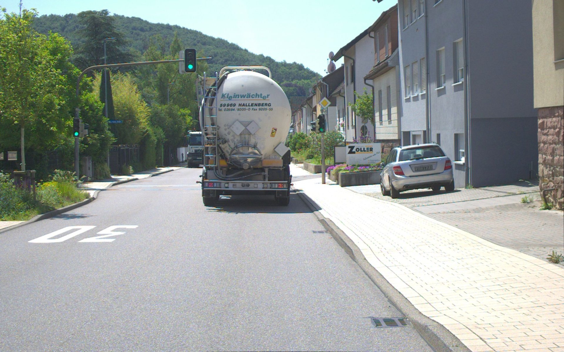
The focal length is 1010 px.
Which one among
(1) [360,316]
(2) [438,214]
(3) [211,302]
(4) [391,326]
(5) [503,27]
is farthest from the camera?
(5) [503,27]

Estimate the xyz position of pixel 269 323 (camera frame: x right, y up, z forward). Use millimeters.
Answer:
(-98, -1384, 9280)

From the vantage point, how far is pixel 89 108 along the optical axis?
171ft

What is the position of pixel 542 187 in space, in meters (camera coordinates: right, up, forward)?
(6.51, -0.36, 24.94)

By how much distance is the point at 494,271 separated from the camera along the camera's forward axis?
11.8m

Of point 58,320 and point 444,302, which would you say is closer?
point 58,320

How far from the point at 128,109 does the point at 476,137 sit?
44118 millimetres

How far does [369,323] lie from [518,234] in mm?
7465

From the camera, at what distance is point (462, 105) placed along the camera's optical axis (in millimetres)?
30558

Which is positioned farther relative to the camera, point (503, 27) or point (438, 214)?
point (503, 27)

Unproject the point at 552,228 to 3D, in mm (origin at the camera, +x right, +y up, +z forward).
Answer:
(4576, -944, 16926)

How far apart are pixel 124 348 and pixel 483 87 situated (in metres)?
21.4

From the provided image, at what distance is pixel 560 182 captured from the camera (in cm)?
2035

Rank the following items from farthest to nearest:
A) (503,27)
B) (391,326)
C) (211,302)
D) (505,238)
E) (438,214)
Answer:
1. (503,27)
2. (438,214)
3. (505,238)
4. (211,302)
5. (391,326)

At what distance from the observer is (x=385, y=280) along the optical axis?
40.2ft

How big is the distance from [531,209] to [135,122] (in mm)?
50565

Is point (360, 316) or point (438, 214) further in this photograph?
point (438, 214)

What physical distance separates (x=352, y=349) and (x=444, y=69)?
26.3m

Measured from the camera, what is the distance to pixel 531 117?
27906 millimetres

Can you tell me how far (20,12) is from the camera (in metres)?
26.6

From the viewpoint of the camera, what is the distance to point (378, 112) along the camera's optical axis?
5385 centimetres

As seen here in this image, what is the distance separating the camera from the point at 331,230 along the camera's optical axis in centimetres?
2069

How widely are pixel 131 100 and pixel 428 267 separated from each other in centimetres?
5763
